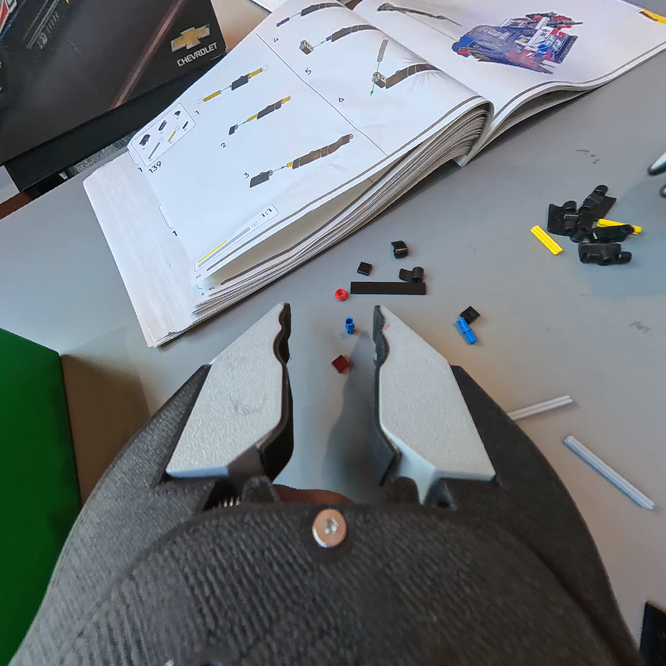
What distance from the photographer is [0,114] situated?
9.64 inches

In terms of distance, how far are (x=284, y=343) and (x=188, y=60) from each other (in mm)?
364

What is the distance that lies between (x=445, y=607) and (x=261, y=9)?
53.3cm

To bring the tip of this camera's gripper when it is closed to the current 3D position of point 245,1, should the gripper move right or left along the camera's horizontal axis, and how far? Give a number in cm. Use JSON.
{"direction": "left", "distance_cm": 10.9}

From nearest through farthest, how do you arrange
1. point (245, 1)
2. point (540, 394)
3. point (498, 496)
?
point (498, 496) → point (540, 394) → point (245, 1)

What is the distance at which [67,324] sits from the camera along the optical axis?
0.19 metres

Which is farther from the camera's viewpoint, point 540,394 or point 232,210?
point 232,210

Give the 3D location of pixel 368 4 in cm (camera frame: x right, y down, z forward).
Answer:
(3.3, -30.1, 25.6)

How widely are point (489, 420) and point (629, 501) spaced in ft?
0.41

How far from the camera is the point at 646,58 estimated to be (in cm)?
24.0

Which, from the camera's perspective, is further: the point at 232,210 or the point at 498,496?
the point at 232,210

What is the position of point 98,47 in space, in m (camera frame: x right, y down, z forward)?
(-0.210, -0.256, 0.250)

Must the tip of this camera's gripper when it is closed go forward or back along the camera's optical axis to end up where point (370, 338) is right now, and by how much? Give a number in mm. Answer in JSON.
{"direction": "forward", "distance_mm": 20}

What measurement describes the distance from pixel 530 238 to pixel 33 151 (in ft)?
1.46

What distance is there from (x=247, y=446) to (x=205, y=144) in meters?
0.25

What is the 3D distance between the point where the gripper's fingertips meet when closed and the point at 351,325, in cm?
1.9

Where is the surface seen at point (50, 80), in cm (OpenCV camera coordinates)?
(-25.1, -22.4, 24.8)

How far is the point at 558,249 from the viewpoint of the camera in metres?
0.18

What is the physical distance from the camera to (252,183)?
19.8 centimetres

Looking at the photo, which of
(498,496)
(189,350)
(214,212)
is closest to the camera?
(498,496)

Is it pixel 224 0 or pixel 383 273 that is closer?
pixel 383 273

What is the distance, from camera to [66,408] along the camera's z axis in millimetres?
171

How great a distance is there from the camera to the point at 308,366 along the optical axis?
16.9cm

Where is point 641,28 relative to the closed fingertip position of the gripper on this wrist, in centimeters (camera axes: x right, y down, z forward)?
(28.3, -26.4, 10.4)

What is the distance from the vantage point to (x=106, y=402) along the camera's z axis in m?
0.17

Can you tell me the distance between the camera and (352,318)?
0.18m

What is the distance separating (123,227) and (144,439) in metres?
0.22
